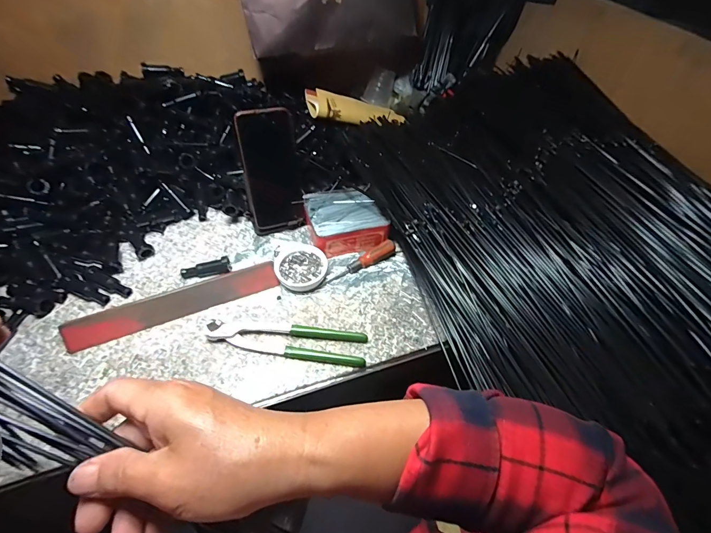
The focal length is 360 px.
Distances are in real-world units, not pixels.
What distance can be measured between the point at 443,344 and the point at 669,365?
0.741 feet

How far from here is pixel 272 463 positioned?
18.0 centimetres

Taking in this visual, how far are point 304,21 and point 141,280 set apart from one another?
0.47 metres

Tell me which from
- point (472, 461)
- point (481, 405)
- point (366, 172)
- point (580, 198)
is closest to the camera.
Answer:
point (472, 461)

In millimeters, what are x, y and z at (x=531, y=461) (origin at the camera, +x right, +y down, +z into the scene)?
(103, 114, 210)

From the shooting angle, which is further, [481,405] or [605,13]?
[605,13]

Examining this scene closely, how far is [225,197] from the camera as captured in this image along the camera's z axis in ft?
1.91

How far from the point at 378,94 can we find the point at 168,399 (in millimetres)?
719

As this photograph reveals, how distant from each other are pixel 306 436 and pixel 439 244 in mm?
351

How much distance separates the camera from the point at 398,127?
0.62 metres

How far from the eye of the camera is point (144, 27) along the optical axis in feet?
2.03

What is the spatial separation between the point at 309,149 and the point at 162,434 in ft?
1.87

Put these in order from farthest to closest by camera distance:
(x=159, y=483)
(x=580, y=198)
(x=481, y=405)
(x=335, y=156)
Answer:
(x=335, y=156) > (x=580, y=198) > (x=481, y=405) > (x=159, y=483)

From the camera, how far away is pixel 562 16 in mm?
629

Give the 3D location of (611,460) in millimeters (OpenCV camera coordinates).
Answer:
(156, 119, 218)

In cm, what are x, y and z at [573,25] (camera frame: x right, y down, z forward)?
(37.9, -41.8, 61.6)

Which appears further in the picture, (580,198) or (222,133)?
(222,133)

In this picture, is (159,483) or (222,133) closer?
(159,483)

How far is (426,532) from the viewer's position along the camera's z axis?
477 mm

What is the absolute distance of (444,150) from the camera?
0.56 metres

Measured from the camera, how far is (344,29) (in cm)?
59.2

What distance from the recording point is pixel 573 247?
0.43 m

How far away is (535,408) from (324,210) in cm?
41.4
